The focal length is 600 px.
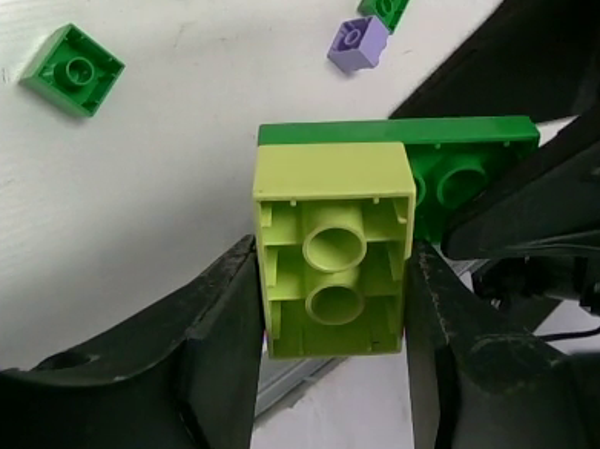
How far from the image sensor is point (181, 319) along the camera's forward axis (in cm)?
9.5

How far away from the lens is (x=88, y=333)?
0.324 metres

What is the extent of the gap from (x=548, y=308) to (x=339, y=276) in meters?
0.583

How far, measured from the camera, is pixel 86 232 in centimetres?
31.9

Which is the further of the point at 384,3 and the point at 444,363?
the point at 384,3

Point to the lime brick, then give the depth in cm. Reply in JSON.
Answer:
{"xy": [335, 245], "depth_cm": 12.8}

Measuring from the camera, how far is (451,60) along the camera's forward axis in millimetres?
158

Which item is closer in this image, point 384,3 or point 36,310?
point 36,310

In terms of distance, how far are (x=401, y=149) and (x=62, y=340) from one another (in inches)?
9.66

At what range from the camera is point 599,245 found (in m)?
0.142

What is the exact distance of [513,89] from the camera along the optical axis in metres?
0.167

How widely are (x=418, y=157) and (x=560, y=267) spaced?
0.493m

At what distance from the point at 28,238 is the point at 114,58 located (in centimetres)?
9.5

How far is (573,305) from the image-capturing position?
0.684m

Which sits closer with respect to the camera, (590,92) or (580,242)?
(580,242)

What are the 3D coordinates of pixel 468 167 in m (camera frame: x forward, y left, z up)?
(0.135, -0.039, 0.013)

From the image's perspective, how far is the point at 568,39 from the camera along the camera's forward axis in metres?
0.158

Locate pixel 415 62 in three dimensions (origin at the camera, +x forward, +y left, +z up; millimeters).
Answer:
(484, -95, 134)
